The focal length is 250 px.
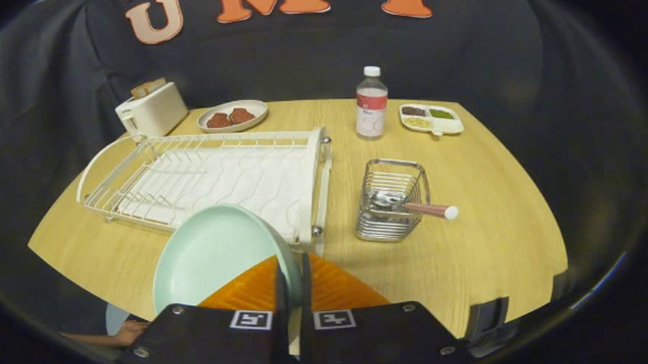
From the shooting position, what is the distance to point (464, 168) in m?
0.460

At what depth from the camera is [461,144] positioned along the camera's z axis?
20.28 inches

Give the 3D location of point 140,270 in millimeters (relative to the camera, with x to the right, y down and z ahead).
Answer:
(-292, 175, 294)

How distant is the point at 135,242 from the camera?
1.099 feet

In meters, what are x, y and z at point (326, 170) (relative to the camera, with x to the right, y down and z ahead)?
(0.006, -0.025, 0.458)

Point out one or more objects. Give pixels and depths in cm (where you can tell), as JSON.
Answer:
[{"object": "white toaster", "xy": [151, 109], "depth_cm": 50.6}, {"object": "table", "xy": [475, 231], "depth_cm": 35.3}, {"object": "divided snack tray", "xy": [428, 114], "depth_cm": 58.7}, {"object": "clear bottle", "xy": [371, 103]}, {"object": "small wire basket", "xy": [391, 201]}, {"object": "pale green plate", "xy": [213, 253]}]

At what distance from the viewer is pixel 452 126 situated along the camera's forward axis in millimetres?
543

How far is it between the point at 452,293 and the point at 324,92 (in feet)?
2.238

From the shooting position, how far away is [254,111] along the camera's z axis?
636 millimetres

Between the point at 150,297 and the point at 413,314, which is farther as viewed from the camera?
the point at 150,297

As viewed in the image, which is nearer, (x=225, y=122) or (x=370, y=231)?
(x=370, y=231)

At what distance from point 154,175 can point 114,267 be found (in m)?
0.259

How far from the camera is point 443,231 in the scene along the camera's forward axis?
1.183ft

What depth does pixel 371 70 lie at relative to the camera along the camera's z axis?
416mm

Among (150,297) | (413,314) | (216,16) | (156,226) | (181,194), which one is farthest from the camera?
(216,16)

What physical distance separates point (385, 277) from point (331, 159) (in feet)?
0.918

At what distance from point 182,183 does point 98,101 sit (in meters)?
0.801

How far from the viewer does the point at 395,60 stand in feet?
2.010
